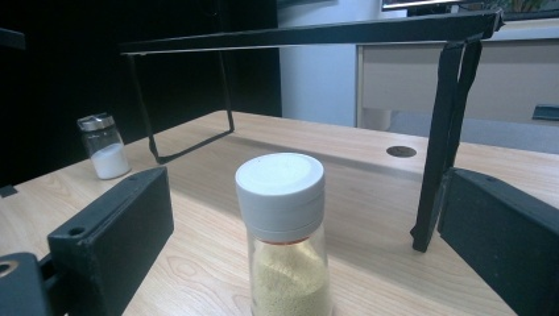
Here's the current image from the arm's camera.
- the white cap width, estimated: 6.1 cm
